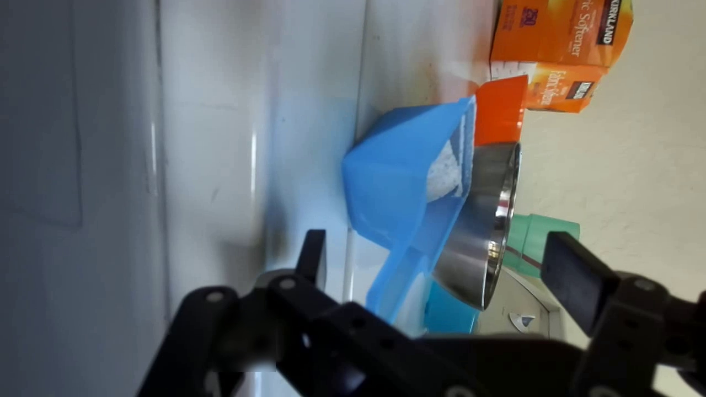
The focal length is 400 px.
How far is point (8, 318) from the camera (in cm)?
17.1
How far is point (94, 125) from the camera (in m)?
0.146
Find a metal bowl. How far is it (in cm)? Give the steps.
Position in the image: (466, 271)
Opposite edges: (457, 297), (510, 143)
Apparent size = √((510 − 457)² + (297 − 143)²) = 163 px
Actual size ≈ 10.6 cm
Depth = focal length × actual size / apparent size = 400 × 10.6 / 163 = 26.0 cm
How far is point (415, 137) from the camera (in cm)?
17.3
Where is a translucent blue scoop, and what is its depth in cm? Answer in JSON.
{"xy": [405, 224], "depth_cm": 16.4}
